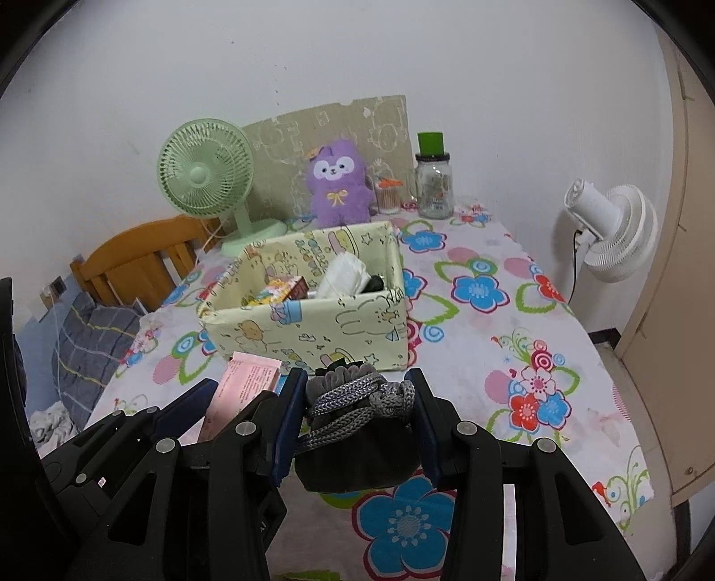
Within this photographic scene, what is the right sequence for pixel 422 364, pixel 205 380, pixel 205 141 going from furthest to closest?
pixel 205 141, pixel 422 364, pixel 205 380

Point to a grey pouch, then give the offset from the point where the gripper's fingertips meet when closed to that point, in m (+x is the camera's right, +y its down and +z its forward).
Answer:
[358, 429], offset (0.000, 0.006, -0.042)

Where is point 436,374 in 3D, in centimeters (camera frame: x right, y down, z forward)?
(8.1, 6.8, 25.8)

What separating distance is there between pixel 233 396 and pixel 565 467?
0.158 meters

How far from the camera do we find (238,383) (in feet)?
0.484

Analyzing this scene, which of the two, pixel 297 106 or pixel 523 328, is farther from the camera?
pixel 297 106

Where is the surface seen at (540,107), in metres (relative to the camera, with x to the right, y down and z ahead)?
(0.481, -0.517, 0.450)

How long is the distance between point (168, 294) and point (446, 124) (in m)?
1.058

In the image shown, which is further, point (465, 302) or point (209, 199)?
point (209, 199)

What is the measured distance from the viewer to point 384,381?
101 mm

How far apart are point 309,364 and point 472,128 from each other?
2.139ft

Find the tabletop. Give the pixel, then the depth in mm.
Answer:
(492, 322), 296 mm

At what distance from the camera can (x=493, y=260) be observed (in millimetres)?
398

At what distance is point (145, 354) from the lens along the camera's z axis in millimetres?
358

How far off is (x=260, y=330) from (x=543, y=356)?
28.8 cm

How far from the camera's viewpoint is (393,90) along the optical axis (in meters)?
0.492

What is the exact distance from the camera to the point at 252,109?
522mm

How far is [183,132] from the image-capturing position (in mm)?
369

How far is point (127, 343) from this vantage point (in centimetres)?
70.5
